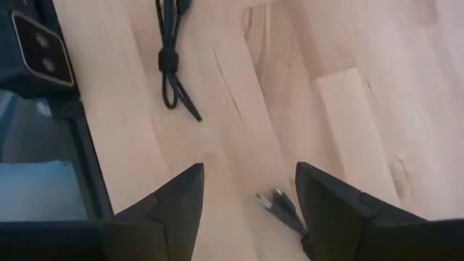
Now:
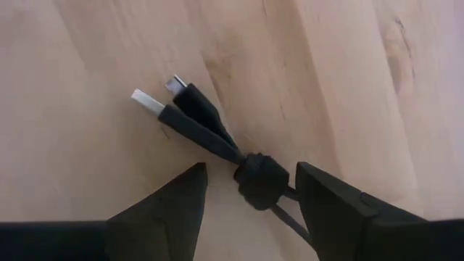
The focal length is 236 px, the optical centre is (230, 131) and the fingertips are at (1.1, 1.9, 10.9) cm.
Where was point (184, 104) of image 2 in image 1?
[280, 202]
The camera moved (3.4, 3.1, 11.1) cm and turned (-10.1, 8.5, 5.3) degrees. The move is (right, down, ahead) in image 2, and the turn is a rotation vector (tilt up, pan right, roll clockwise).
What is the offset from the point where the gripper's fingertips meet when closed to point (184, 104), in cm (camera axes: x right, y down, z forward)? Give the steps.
Match in image 1: (280, 202)
Lens distortion: small
Without the rotation = (280, 202) rotated by (10.1, -8.5, -5.3) degrees = (247, 154)
Disparity in x = 247 − 184 = 63 px
Pixels from centre = 247 − 230 = 17 px
Depth = (focal length × move right − pixels from centre × move ahead) ÷ disparity = (236 × 3.4 − 17 × 11.1) ÷ 63 = (802.4 − 188.7) ÷ 63 = 613.7 ÷ 63 = 9.7 cm
Right of the camera = (x − centre x) × depth ÷ focal length = (184 − 230) × 9.7 ÷ 236 = -1.9 cm
Down from the camera = (y − centre y) × depth ÷ focal length = (104 − 131) × 9.7 ÷ 236 = -1.1 cm
Offset = (right, down, depth) − fingertips = (-1.9, -1.1, 9.7) − (1.1, 1.9, 10.9) = (-3.0, -3.0, -1.2) cm
Is that point where the fingertips would close? no
